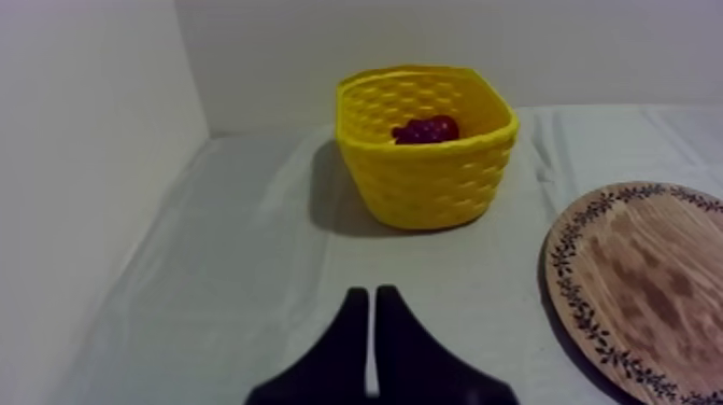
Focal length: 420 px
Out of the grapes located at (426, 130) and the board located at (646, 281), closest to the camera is the board.
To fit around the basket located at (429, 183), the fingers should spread 17.4 centimeters.
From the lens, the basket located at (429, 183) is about 40.1 centimeters away.
